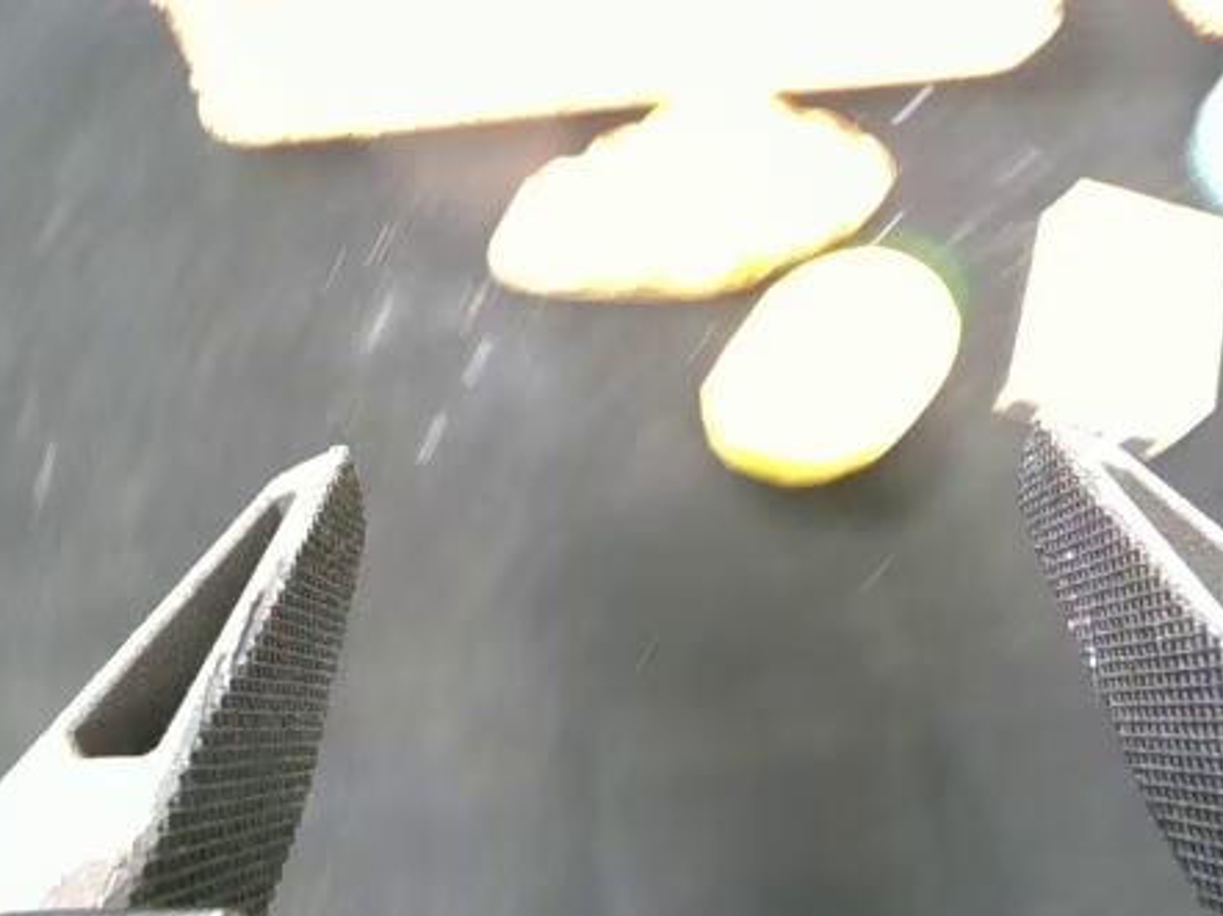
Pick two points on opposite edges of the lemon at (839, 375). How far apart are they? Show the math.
Actual span ~ 6.4 cm
Edges: (756, 307), (906, 430)
Apparent span = sqrt((906 - 756)**2 + (430 - 307)**2) = 194 px
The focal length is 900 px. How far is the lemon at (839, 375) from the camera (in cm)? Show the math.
Distance = focal length * actual span / apparent span = 900 * 6.4 / 194 = 29.7 cm
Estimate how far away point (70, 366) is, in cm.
33.6
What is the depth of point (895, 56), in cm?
41.5
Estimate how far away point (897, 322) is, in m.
0.29
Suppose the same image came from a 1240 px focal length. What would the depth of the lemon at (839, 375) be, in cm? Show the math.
Distance = focal length * actual span / apparent span = 1240 * 6.4 / 194 = 40.9 cm
